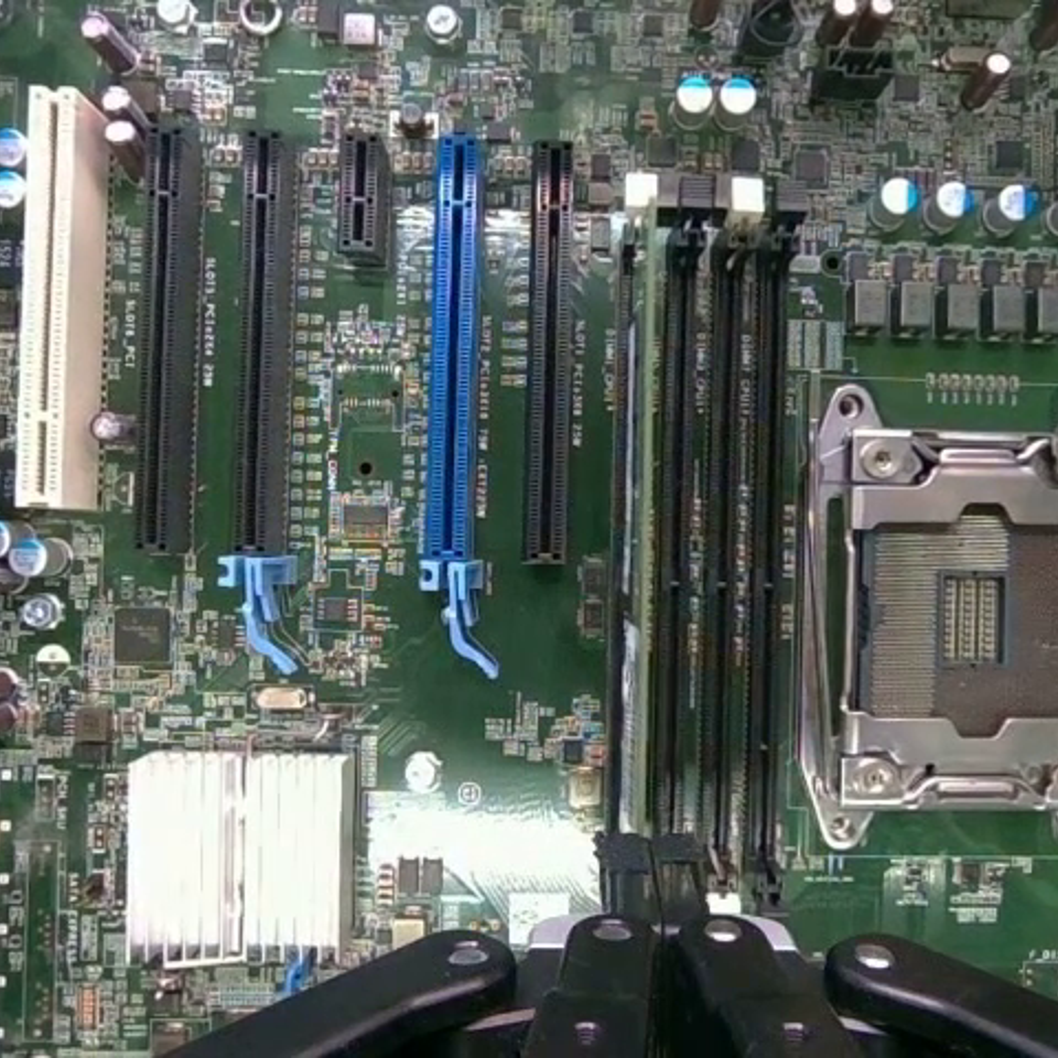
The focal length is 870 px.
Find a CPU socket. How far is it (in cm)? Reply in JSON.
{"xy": [977, 660], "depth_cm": 19.6}
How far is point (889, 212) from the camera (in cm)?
19.3
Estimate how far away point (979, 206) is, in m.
0.200
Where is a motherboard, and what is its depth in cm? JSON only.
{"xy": [488, 439], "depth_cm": 19.5}
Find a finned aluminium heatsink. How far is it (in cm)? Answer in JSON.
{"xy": [239, 838], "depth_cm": 18.2}
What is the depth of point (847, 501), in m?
0.193
